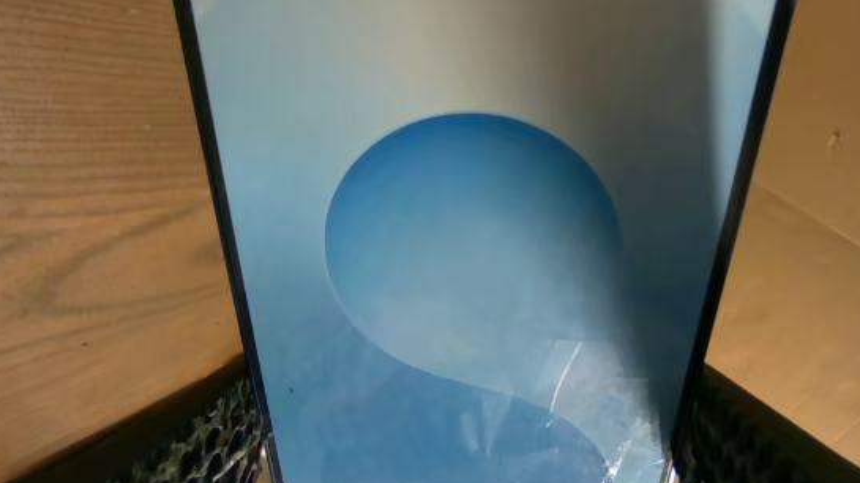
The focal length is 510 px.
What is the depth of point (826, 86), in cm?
72.6
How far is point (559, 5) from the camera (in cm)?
6.6
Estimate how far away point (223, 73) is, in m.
0.070
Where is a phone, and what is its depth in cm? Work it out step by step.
Location: (483, 87)
Edges: (216, 206), (740, 206)
Apparent span = 740 - 216 = 524 px
Physical span: about 7.9 cm
Depth = focal length * physical span / apparent span = 510 * 7.9 / 524 = 7.7 cm
